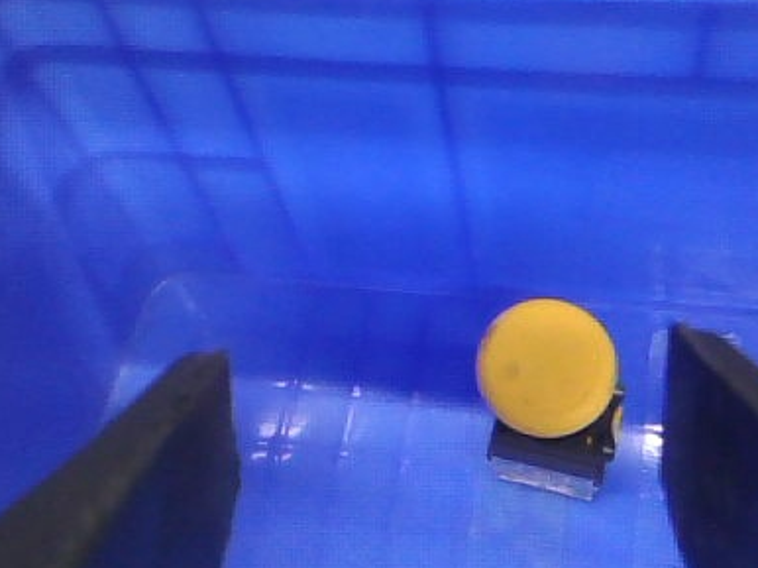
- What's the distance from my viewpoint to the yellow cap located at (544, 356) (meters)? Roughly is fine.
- About 0.27 m.
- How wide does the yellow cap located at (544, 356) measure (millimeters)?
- About 38 mm, judging by the image.
